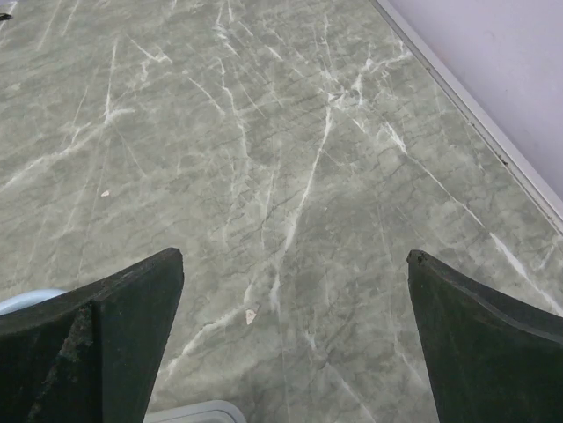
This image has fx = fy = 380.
Question: Do you think the surface at (x=23, y=129) or the surface at (x=168, y=389) is closer to the camera?
Answer: surface at (x=168, y=389)

Question: Do you think the surface at (x=429, y=227) or the surface at (x=275, y=353) is closer to the camera?
Answer: surface at (x=275, y=353)

Question: Do you think the surface at (x=297, y=94) or the surface at (x=250, y=235) is closer to the camera?
Answer: surface at (x=250, y=235)

Question: Looking at this photo, what's the depth of the surface at (x=225, y=303)? Report lengths in centimeters. Leave out the unit.
Answer: 22.2

